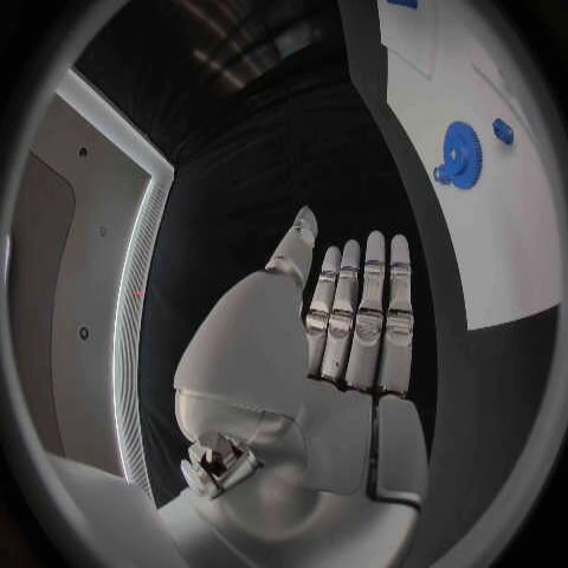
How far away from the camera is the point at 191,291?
846 mm

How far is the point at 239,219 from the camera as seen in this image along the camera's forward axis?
800mm

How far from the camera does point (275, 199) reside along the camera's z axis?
739 millimetres

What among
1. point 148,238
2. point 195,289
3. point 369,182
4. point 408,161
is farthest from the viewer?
point 148,238

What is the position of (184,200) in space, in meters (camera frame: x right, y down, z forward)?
(-0.840, -0.550, 1.103)

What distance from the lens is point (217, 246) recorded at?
32.52 inches

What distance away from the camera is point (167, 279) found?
0.98 metres

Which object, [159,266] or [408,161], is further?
[159,266]

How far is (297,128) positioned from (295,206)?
473mm

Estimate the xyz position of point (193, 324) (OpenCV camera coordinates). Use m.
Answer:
(-0.512, 0.182, 0.793)

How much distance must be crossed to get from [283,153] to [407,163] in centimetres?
72.7

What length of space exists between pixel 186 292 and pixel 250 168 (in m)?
0.71

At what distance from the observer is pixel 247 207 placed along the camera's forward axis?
79.4cm

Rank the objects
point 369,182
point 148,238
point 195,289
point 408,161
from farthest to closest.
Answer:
1. point 148,238
2. point 195,289
3. point 369,182
4. point 408,161

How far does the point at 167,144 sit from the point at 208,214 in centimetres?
114.4

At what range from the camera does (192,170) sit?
1169mm

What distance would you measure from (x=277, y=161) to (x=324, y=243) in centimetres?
48.8

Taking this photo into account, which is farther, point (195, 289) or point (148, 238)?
point (148, 238)

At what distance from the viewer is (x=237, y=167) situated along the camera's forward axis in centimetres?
90.8

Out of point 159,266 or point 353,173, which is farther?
point 159,266

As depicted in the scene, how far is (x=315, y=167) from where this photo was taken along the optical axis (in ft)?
2.25

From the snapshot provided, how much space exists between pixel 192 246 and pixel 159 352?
0.65m

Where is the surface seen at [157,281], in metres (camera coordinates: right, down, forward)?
(-1.016, -0.017, 1.040)
